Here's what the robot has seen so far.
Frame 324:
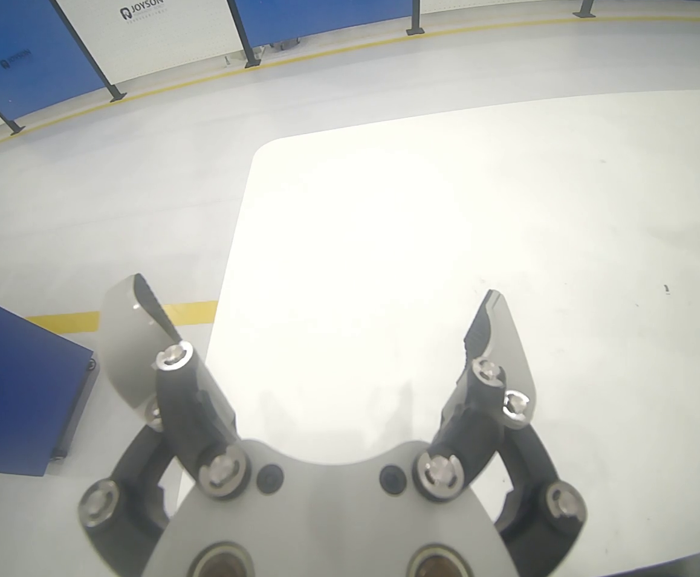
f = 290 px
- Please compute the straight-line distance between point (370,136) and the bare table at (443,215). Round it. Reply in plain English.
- roughly 9 inches
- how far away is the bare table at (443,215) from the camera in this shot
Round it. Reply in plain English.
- I'd estimate 15 inches.
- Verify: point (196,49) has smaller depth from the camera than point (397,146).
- no
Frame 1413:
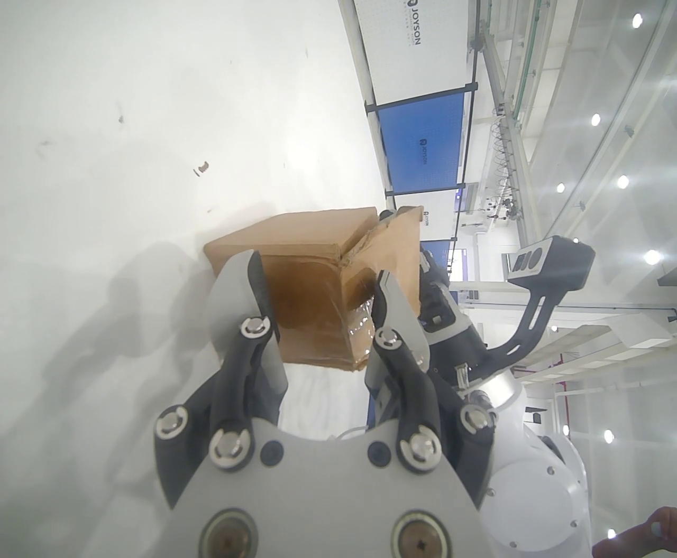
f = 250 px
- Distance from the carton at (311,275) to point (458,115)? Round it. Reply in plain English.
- Around 141 inches, point to point.
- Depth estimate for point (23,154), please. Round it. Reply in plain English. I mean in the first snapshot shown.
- Estimated at 93 inches.
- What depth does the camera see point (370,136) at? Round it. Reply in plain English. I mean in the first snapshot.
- Looks like 19 inches.
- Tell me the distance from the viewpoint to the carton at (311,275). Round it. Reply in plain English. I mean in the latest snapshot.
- I'd estimate 5 inches.
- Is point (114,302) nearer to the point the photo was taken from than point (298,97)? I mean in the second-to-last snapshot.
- yes
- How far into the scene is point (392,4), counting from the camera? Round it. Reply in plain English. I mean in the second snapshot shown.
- It's about 83 inches away.
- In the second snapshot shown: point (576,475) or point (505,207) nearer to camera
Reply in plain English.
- Point (576,475) is the nearer one.
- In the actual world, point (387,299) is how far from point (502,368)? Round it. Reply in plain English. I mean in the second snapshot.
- 6 inches or so.
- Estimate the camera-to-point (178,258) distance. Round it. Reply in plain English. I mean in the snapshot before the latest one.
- That's 52 inches.
